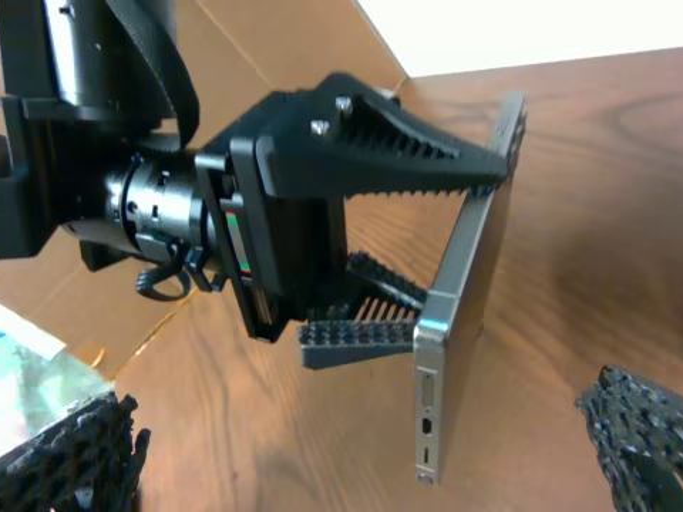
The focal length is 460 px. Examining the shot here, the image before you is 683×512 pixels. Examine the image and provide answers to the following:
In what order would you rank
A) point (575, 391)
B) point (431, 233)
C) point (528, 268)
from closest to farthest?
point (575, 391) < point (528, 268) < point (431, 233)

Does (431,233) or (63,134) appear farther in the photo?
(431,233)

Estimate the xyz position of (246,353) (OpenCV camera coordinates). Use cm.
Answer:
(-12.1, 12.4, 59.1)

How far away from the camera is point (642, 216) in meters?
0.34

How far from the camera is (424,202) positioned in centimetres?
55.7

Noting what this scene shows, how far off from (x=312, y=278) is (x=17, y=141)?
0.446 ft

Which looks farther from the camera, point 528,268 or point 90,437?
point 528,268

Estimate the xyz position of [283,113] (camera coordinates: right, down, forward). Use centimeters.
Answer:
(-1.9, -4.8, 15.4)

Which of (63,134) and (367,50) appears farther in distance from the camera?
(367,50)

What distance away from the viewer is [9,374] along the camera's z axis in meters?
0.80

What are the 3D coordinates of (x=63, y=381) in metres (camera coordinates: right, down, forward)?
(-0.504, 0.229, 0.834)

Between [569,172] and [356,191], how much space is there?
0.35 metres

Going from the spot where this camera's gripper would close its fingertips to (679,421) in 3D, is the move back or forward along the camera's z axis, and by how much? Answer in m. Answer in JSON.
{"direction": "back", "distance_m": 0.025}

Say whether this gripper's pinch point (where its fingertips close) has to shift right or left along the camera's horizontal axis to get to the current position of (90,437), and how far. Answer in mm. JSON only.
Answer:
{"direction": "left", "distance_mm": 45}

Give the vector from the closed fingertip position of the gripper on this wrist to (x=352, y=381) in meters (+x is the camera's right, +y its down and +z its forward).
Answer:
(0.010, 0.082, 0.334)

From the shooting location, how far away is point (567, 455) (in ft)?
0.88

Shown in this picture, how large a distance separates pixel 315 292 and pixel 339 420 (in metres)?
0.22

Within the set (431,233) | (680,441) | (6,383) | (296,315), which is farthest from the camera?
(6,383)

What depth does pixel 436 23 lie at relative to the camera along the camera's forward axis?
0.72 meters

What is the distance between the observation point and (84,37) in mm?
183

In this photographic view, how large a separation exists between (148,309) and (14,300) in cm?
20.9

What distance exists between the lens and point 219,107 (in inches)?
31.41

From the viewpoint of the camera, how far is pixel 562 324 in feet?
1.07

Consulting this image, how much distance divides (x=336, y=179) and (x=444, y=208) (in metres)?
0.39

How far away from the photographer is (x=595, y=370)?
0.951 feet

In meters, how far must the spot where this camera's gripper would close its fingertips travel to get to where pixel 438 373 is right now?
0.03

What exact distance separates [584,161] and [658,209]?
104 millimetres
